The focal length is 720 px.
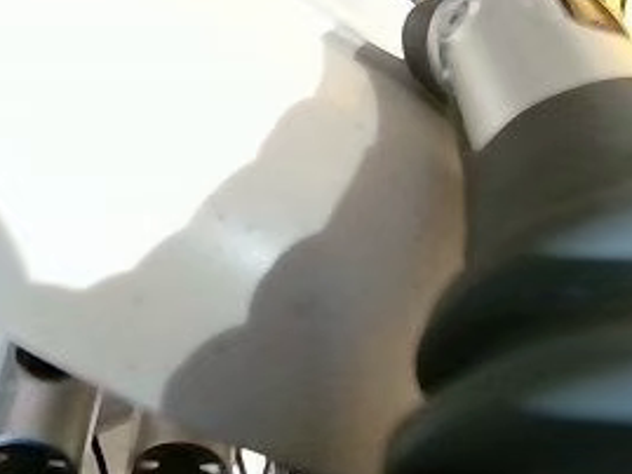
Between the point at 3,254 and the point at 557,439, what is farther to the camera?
the point at 3,254

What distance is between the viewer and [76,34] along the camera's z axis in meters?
0.077

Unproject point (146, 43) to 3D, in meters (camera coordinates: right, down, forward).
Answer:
(-0.020, -0.023, 0.080)

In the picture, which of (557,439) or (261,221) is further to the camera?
(261,221)

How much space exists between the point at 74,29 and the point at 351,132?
0.035 meters

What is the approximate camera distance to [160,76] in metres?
0.080

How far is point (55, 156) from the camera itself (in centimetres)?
7.6

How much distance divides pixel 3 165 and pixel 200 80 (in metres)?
0.024

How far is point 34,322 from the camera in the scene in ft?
0.252

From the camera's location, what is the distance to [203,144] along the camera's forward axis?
8.0cm

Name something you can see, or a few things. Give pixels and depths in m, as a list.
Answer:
- plate (48,116): 0.076 m

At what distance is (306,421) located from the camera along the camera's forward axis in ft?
0.282

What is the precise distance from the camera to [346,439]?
0.087 m

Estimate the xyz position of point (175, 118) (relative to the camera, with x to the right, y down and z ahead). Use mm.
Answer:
(-16, -14, 80)

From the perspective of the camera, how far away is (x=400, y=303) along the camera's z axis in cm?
8.8
